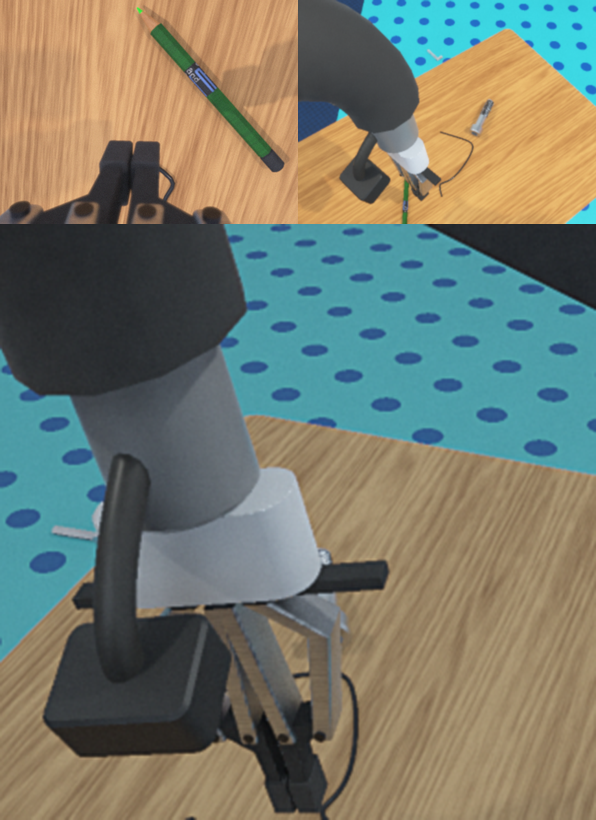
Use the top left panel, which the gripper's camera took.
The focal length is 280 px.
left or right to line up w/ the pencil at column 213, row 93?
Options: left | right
right
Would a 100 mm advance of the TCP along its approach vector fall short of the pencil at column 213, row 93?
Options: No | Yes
No
